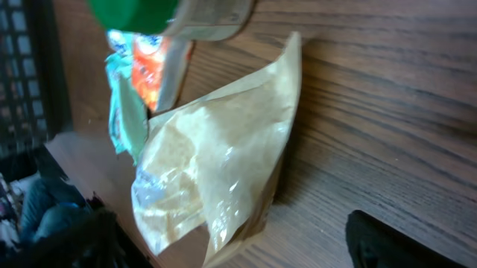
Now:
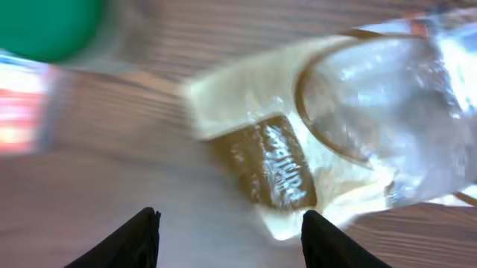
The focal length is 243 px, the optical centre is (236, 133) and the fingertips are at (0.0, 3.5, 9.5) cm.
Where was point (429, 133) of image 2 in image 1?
out of view
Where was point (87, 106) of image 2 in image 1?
[197, 71]
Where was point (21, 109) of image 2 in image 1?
[150, 74]
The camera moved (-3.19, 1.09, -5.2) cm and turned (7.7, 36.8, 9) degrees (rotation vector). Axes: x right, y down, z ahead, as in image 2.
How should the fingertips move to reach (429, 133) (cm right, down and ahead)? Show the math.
Match in image 1: out of view, so can't triangulate
Depth by eye ≈ 19.1 cm
Right of the camera ≈ 15.4 cm
Down from the camera ≈ 0.0 cm
From the fingertips = (right, down, depth) - fingertips = (15.4, 0.0, 19.1) - (0.0, 3.5, 9.5) = (15.4, -3.5, 9.6) cm
Between the fingers? no
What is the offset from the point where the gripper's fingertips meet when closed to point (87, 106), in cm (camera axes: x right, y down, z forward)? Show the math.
Match in image 1: (197, 71)
Lens distortion: small
With the camera's turn undone = (197, 71) rotated by (-7.7, -36.8, -9) degrees = (-22, 113)
Disparity in x = -22 - 87 = -109 px
Pixels from centre = -22 - 236 = -258 px
Depth = (focal length · move right - pixels from centre · move ahead) / disparity = (243 · (-3.19) - (-258) · (-5.2)) / (-109) = (-775.17 - 1341.6) / (-109) = -2116.77 / (-109) = 19.4 cm
Right of the camera = (x - centre x) · depth / focal length = (87 - 236) · 19.4 / 243 = -11.9 cm
Down from the camera = (y - centre y) · depth / focal length = (106 - 133) · 19.4 / 243 = -2.2 cm
From the fingertips = (right, down, depth) - fingertips = (-11.9, -2.2, 19.4) - (0.0, 3.5, 9.5) = (-11.9, -5.7, 9.9) cm
Between the fingers? no
